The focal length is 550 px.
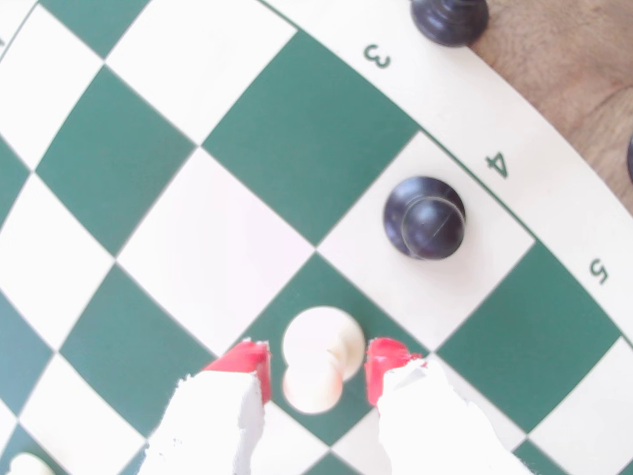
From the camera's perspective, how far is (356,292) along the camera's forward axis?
0.412ft

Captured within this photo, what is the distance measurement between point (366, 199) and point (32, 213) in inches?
3.64

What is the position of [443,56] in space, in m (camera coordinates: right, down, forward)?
(0.029, -0.042, 0.116)

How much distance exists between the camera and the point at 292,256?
127 mm

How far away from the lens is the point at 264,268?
128 mm

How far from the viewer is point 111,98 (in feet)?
0.417

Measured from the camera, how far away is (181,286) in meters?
0.131

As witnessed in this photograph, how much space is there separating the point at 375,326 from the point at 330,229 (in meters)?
0.025

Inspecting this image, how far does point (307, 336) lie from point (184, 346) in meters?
0.036

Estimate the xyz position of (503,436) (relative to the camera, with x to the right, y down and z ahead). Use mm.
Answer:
(49, 52, 125)

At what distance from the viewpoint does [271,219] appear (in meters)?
0.126

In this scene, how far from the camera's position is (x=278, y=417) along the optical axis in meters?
0.132

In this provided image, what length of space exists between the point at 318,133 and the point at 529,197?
0.051 m

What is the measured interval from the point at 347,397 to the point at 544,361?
5.0cm

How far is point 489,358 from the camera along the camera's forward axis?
0.405 feet

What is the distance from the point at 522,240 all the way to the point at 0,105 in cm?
15.0

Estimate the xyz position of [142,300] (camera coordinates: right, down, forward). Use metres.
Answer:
(-0.045, 0.016, 0.133)

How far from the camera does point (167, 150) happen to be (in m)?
0.127
